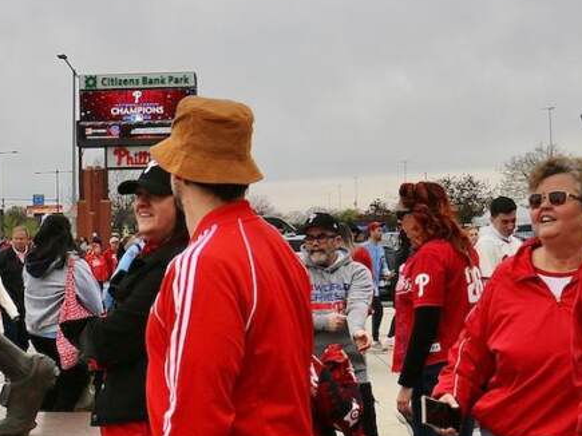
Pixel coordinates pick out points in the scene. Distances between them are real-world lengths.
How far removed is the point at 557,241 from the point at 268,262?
138 centimetres

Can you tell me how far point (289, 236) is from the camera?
30443 mm

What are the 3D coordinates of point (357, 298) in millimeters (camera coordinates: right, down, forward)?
(415, 516, 6554)

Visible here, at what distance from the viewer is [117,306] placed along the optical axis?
10.6 ft

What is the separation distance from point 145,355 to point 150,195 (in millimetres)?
506

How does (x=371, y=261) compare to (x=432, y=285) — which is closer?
(x=432, y=285)

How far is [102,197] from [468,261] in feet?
96.3

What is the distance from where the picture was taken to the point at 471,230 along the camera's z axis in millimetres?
14526

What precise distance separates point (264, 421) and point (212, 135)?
2.27ft

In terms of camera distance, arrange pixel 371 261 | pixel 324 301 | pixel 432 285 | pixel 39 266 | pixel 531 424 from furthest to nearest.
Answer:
pixel 371 261, pixel 39 266, pixel 324 301, pixel 432 285, pixel 531 424

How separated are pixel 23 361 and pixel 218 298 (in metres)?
3.30

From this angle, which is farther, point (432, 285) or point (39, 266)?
point (39, 266)

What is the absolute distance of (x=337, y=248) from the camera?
6.77 m

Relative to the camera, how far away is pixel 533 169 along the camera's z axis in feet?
11.9

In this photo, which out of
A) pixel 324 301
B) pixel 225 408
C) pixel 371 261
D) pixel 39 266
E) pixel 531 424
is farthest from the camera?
pixel 371 261

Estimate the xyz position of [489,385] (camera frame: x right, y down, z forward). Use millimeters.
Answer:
(637, 548, 3421)

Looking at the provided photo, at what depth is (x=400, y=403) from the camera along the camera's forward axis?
4.68 metres

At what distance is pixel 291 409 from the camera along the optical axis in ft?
7.78

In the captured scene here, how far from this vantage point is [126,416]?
9.82 ft

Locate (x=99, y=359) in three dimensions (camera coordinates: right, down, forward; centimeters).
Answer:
(-60, 45, 312)

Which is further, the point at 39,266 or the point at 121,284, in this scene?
the point at 39,266

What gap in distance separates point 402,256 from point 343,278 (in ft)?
20.5

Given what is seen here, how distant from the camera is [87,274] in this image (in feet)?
22.1
